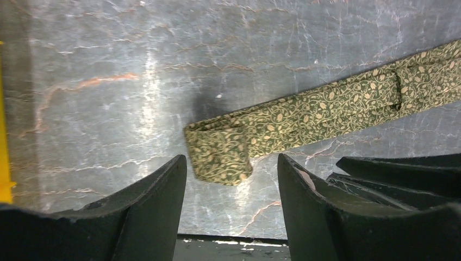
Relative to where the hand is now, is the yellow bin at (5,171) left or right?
Left.

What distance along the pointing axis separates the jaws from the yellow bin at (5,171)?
Approximately 1.2 inches.

